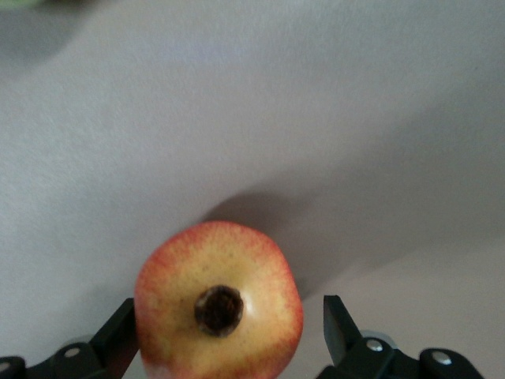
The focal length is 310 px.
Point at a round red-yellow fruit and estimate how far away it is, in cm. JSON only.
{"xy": [218, 308], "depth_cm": 10.8}
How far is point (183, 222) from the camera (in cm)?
16.7
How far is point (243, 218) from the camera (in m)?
0.167
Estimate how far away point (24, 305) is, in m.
0.176
